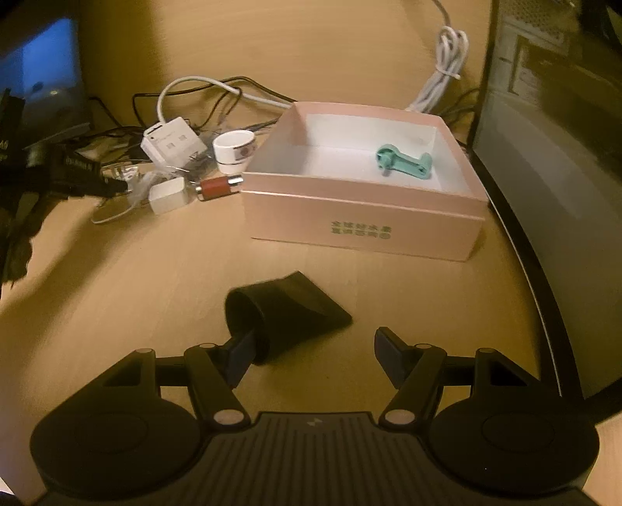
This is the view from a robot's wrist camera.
Input: Say how far the white adapter block @ (173,138) is from the red-and-silver cylinder @ (218,187). Reply in plain English.
Output: The estimated distance from the red-and-silver cylinder @ (218,187) to the white adapter block @ (173,138) is 12.1 cm.
Input: Depth estimate for the red-and-silver cylinder @ (218,187), please. Reply in plain English.
Output: The red-and-silver cylinder @ (218,187) is at a depth of 29.7 cm.
Input: I'd like to know the distance between the small white cube charger @ (169,197) and the white cup @ (235,150). Reply in plain English.
Output: The straight-line distance between the small white cube charger @ (169,197) and the white cup @ (235,150) is 9.5 cm.
Input: Quick one: depth of the white adapter block @ (173,138)? Reply in plain English.
Output: The white adapter block @ (173,138) has a depth from the camera of 32.8 cm.
Input: is the wooden worktop @ (117,292) closer than 10 cm to the camera
Output: No
Input: What depth does the camera see pixel (178,297) at? Reply in plain English.
Output: Pixel (178,297) sits 21.9 cm from the camera.
Input: If I'm looking through this camera, how far away is the open pink box @ (362,230)? Reply in plain English.
Output: The open pink box @ (362,230) has a depth from the camera of 23.4 cm.
Input: In terms of distance to the camera, which is greater: the white cup @ (235,150) or pixel (447,205)? Reply in plain English.
Output: Comparing the white cup @ (235,150) with pixel (447,205), the object at greater depth is the white cup @ (235,150).
